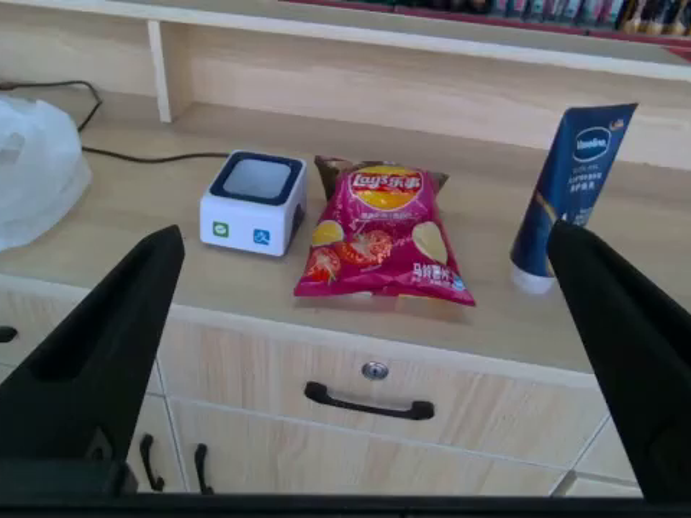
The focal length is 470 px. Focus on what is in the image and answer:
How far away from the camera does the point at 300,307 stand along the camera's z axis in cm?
46.5

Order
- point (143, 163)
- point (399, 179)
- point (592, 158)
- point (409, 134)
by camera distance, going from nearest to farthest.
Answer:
point (592, 158)
point (399, 179)
point (143, 163)
point (409, 134)

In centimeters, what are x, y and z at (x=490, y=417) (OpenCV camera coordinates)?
(15.1, 16.6, 49.4)

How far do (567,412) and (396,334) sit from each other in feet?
0.639

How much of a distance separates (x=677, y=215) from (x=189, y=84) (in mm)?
814

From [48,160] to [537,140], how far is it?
2.455 ft

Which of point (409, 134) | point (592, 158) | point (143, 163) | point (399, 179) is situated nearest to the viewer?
point (592, 158)

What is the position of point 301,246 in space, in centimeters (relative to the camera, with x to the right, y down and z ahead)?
(-5.0, -1.4, 54.0)

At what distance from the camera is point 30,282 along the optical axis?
45.9cm

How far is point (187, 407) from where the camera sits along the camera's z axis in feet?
1.792

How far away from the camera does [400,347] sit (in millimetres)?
446

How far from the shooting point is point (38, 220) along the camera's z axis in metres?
0.494

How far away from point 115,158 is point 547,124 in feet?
2.272

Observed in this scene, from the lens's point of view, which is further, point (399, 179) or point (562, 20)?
point (562, 20)

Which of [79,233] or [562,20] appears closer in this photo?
[79,233]

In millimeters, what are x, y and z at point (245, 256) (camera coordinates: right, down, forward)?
(-110, -2, 518)

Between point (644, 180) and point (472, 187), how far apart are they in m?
0.312

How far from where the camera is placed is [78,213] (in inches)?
21.66

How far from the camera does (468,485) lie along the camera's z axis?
1.891ft

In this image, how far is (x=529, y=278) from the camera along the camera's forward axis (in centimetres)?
50.8

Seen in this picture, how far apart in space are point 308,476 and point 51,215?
43.9 cm

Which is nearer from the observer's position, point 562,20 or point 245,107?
point 562,20

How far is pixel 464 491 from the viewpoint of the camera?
0.585 meters
